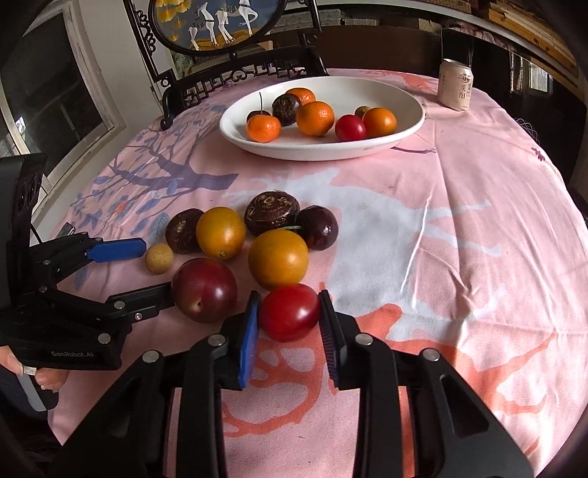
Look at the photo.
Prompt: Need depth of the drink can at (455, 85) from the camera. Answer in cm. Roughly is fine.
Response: Close to 23 centimeters.

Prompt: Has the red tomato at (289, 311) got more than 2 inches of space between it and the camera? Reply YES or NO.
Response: YES

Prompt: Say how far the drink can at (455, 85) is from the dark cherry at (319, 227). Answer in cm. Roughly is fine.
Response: I'd say 37 centimeters.

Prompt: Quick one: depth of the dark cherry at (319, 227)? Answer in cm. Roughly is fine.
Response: It's about 14 centimeters away.

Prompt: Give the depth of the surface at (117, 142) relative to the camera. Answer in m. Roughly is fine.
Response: It's 0.92 meters away.

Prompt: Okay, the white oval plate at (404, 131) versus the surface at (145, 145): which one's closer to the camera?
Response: The white oval plate at (404, 131), by the look of it.

